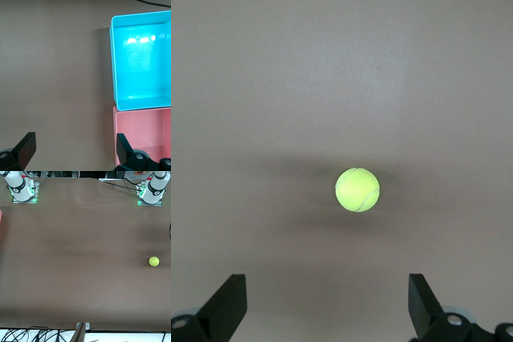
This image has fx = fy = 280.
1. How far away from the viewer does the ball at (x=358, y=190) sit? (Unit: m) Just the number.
0.395
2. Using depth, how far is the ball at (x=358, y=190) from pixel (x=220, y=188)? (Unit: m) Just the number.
0.230
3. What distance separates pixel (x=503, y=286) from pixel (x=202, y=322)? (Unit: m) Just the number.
0.519
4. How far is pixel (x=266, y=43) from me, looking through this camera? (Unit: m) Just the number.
0.405
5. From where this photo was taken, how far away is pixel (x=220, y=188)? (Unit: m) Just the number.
0.450
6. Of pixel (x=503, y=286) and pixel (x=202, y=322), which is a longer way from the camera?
pixel (x=503, y=286)
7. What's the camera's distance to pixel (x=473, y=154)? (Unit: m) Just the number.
0.431
